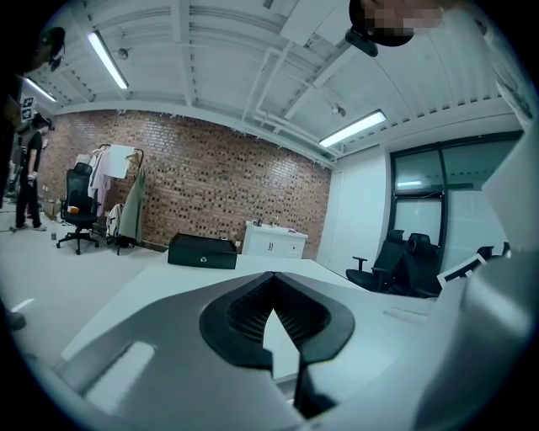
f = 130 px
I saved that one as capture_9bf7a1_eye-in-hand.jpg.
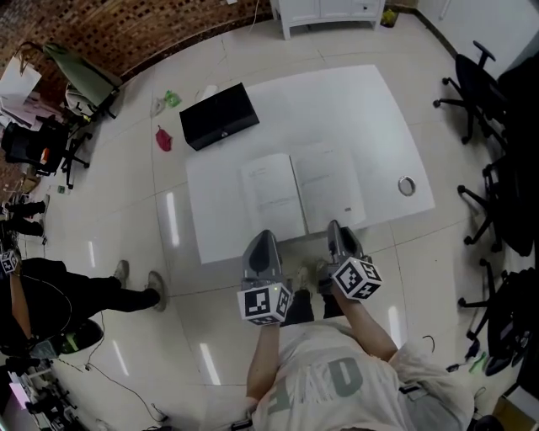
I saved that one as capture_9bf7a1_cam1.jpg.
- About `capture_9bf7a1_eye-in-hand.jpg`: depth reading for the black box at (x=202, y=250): 0.39 m
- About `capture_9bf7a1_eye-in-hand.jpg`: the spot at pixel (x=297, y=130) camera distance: 2.06 m
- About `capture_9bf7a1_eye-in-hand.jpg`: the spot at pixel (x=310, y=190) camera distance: 2.79 m
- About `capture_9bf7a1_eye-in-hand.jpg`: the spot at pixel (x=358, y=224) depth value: 2.09 m
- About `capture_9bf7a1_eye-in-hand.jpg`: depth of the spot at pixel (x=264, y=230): 1.89 m
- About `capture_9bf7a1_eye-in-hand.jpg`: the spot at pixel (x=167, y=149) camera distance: 1.70 m
